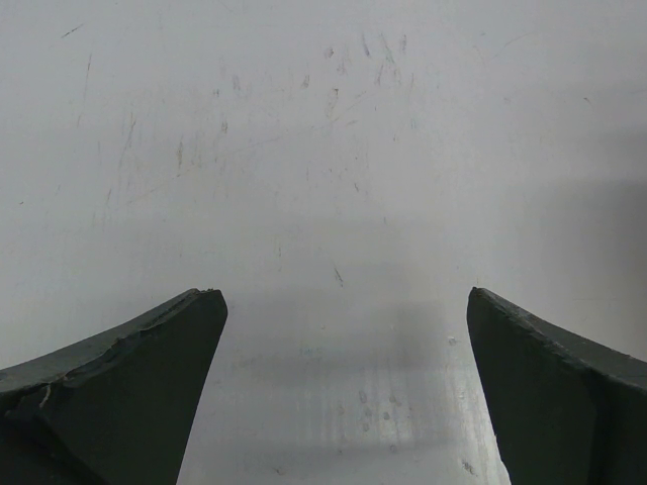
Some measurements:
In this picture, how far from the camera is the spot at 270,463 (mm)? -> Estimated at 176 mm.
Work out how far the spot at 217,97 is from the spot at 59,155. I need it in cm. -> Close to 8.4 cm.
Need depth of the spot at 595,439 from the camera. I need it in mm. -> 73 mm from the camera.
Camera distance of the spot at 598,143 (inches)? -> Looks like 8.3 in.
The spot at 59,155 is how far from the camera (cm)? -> Close to 22.5 cm.
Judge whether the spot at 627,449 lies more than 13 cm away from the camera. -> No.
